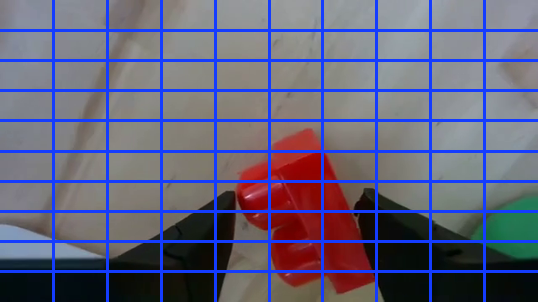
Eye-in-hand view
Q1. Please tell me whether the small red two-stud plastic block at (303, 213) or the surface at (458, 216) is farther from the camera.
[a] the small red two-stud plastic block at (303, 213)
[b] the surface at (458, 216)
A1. b

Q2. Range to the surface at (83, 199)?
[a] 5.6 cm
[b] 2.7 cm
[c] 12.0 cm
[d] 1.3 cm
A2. c

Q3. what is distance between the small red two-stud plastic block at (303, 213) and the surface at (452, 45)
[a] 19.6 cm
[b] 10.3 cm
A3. b

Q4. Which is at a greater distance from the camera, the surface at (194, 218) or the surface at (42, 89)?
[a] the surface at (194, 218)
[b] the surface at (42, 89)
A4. b

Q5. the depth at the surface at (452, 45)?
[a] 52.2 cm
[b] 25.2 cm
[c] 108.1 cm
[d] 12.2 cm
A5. d

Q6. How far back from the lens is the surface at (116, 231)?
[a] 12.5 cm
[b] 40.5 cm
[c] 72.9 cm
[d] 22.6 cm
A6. a

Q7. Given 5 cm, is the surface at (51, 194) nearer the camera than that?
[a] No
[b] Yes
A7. a

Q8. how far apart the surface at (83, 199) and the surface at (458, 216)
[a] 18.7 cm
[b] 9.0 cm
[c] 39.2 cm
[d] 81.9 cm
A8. a

